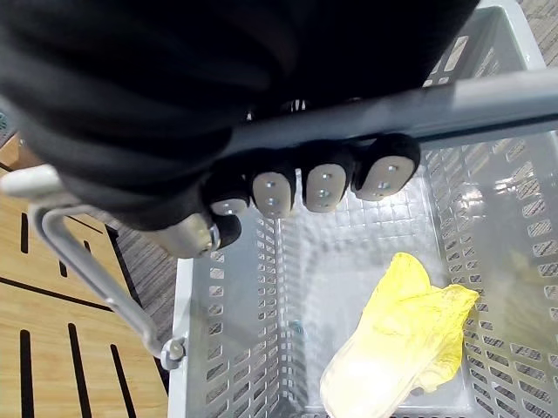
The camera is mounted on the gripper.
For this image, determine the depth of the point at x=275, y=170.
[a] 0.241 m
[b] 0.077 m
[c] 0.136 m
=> b
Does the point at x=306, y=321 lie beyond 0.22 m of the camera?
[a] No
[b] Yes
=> b
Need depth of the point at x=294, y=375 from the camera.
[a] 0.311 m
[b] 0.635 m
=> a
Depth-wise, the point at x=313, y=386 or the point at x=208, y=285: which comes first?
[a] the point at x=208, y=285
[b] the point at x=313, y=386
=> a
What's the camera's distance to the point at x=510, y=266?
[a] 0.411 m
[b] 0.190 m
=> b
